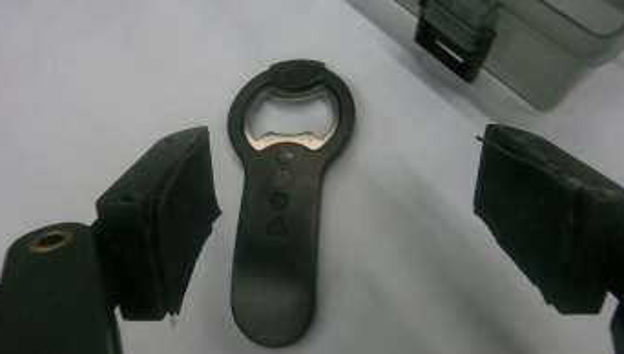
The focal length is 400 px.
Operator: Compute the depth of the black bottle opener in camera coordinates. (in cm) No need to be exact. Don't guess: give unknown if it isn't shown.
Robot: 13 centimetres.
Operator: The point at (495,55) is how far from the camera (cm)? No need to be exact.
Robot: 13 centimetres.
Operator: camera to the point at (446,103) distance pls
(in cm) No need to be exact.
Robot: 14 centimetres.
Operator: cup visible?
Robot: No.
